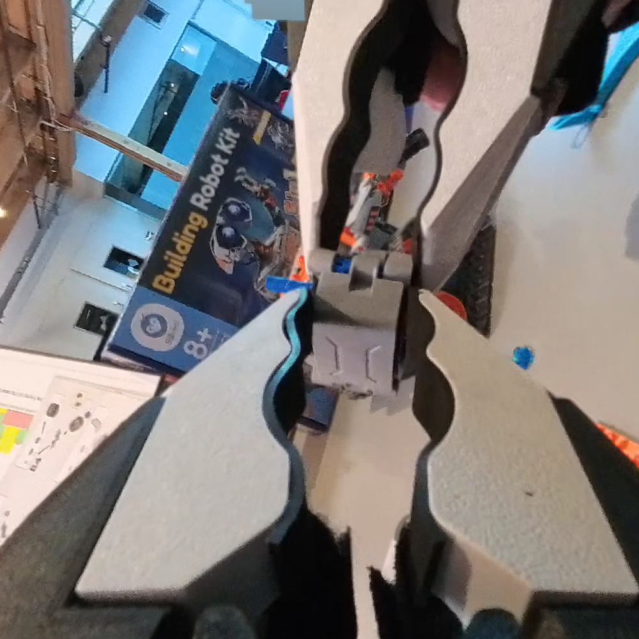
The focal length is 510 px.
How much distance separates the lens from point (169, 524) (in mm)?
71

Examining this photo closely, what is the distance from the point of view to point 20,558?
0.069 m

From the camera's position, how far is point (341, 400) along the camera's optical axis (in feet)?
1.726

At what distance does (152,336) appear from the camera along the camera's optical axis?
477 mm

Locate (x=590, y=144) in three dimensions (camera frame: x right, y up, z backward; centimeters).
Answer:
(17.8, 11.3, -32.5)

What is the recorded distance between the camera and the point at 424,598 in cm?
25.6

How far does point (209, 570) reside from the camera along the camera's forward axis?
65mm

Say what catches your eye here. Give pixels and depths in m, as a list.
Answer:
- kit box [206, 251]: 0.519 m
- grey building-block assembly [351, 329]: 0.144 m

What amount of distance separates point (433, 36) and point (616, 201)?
165 millimetres

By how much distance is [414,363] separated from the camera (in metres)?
0.152

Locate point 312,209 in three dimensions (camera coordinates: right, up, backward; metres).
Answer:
(-0.001, 0.033, -0.160)

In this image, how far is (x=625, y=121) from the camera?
0.303m

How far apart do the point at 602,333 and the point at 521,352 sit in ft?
0.166
